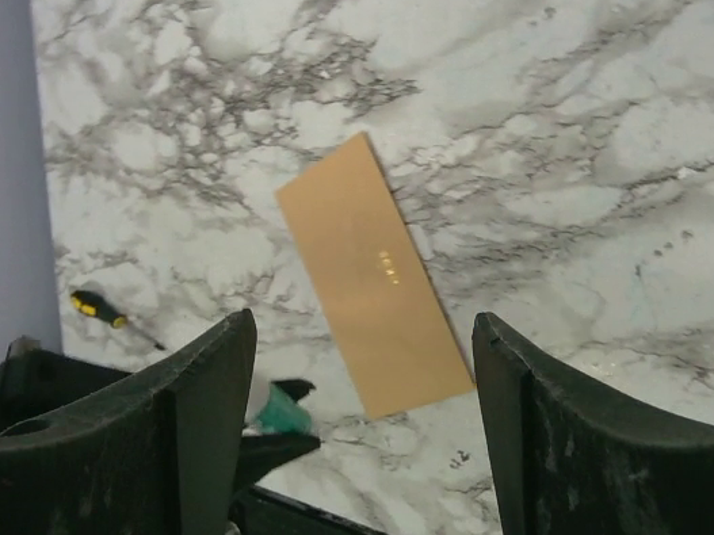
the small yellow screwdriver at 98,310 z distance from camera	653 millimetres
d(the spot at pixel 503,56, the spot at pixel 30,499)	371 millimetres
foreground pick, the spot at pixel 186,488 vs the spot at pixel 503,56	the spot at pixel 186,488
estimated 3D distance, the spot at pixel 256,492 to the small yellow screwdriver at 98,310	290 millimetres
